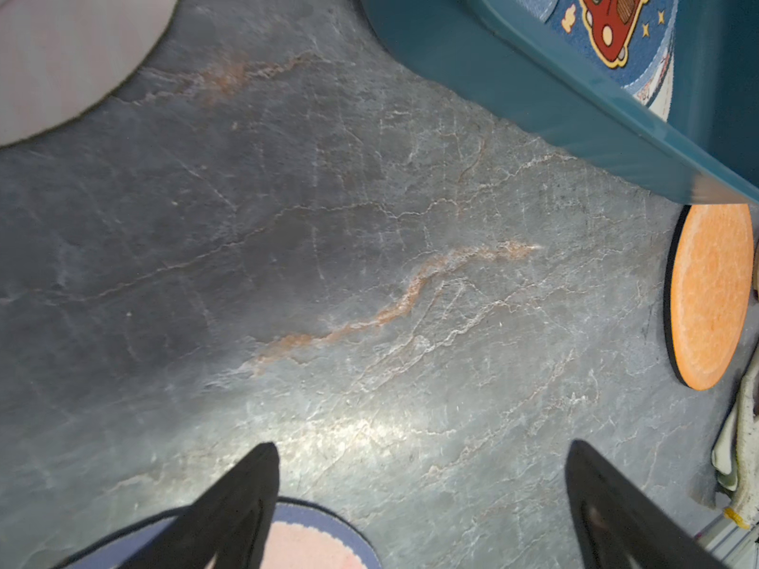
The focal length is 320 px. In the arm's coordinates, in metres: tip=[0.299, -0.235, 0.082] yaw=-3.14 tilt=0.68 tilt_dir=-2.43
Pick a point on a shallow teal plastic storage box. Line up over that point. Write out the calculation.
Shallow teal plastic storage box: pixel (570, 113)
Going straight down, the gripper lands at: (340, 388)
Error right in the image: about 0.087 m
Error up in the image: about 0.117 m
Image right, in the arm's axes = (cos(yaw), sin(yaw)) = (cos(-3.14), sin(-3.14)) = (-1.000, -0.002)
Image up, in the arm's axes = (-sin(yaw), cos(yaw)) = (0.002, -1.000)
Move = error right * image right + error up * image up = 0.087 * (-1.000, -0.002) + 0.117 * (0.002, -1.000) = (-0.087, -0.117) m
Goal = tip + move = (0.299, -0.235) + (-0.087, -0.117) = (0.212, -0.352) m
Distance to move = sqrt((-0.087)^2 + (-0.117)^2) = 0.146 m
Lined up before moving (within 0.02 m)? 0.146 >= 0.02, so no
